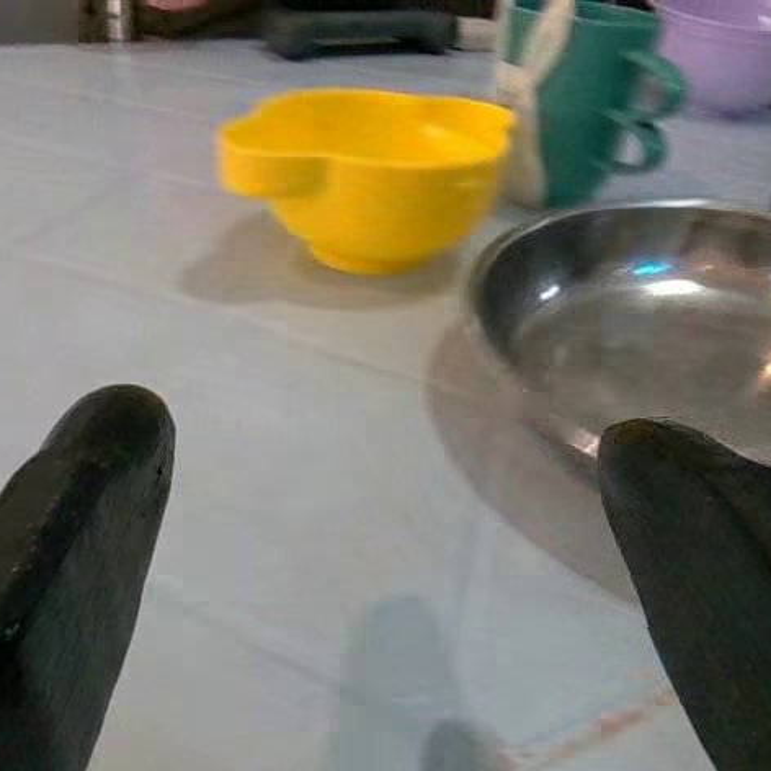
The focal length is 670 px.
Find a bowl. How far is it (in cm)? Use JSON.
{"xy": [378, 175], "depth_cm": 23.5}
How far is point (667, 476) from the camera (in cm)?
8.4
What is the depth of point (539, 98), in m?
0.315
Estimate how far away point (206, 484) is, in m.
0.187
